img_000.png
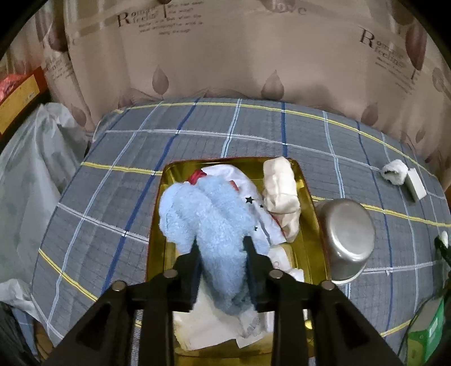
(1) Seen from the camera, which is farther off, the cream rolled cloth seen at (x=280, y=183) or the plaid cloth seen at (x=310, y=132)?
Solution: Probably the plaid cloth.
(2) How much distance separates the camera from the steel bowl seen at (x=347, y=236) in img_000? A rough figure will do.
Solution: I'd say 0.16 m.
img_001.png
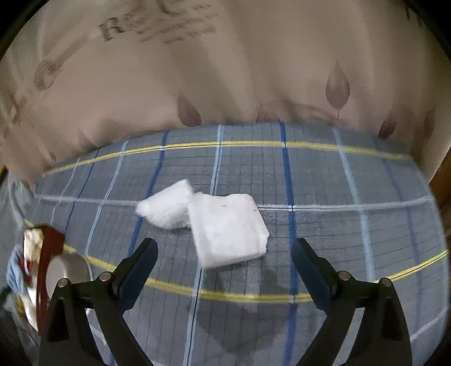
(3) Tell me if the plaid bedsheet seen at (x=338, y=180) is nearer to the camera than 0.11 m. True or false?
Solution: false
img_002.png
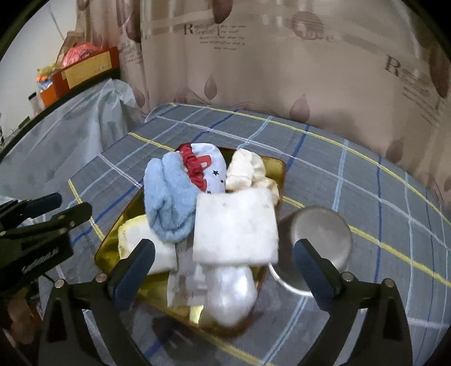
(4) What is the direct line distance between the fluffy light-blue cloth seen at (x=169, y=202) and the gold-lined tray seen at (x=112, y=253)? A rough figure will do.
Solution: About 0.11 m.
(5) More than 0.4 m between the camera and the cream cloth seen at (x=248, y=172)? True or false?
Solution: false
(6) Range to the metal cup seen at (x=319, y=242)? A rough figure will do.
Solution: The metal cup seen at (x=319, y=242) sits about 0.16 m away.
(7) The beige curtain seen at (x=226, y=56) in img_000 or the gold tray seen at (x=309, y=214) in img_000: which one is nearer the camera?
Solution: The gold tray is closer to the camera.
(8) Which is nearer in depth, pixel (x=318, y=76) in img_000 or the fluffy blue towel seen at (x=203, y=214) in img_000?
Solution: That's the fluffy blue towel seen at (x=203, y=214) in img_000.
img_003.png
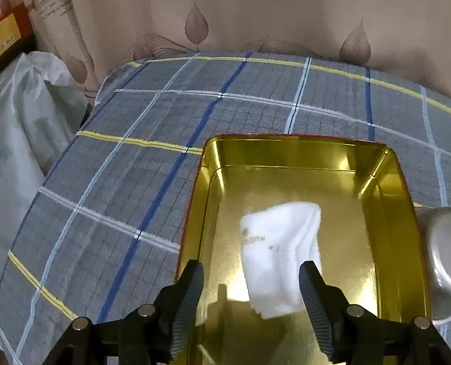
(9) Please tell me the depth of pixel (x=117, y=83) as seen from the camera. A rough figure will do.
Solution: It's 0.42 m away.
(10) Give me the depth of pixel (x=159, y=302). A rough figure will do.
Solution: About 0.08 m from the camera.
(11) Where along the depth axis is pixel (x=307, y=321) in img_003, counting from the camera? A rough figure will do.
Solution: About 0.15 m.
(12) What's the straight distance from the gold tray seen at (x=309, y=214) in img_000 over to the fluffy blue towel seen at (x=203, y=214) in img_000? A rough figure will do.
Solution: It's about 0.13 m.
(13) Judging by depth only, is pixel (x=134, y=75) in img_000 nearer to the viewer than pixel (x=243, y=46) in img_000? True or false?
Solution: false
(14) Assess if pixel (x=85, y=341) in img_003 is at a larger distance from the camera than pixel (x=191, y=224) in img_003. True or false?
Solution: false
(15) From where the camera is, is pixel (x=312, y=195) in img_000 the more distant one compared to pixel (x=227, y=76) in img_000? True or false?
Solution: false
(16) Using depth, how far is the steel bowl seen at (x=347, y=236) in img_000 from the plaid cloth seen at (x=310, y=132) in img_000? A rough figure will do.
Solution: That's roughly 0.24 m.
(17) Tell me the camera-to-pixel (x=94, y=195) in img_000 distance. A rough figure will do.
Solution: Looks like 0.25 m.
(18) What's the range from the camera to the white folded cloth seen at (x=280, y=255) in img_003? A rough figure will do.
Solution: Approximately 0.15 m.
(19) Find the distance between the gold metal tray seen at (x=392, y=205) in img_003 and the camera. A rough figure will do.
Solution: The gold metal tray seen at (x=392, y=205) in img_003 sits about 0.17 m away.
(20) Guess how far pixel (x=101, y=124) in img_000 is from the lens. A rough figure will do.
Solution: Around 0.39 m.
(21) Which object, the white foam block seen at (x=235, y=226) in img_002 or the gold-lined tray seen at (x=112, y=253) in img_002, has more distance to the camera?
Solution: The gold-lined tray, it's more distant.
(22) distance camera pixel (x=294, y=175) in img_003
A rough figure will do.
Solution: Depth: 0.23 m.
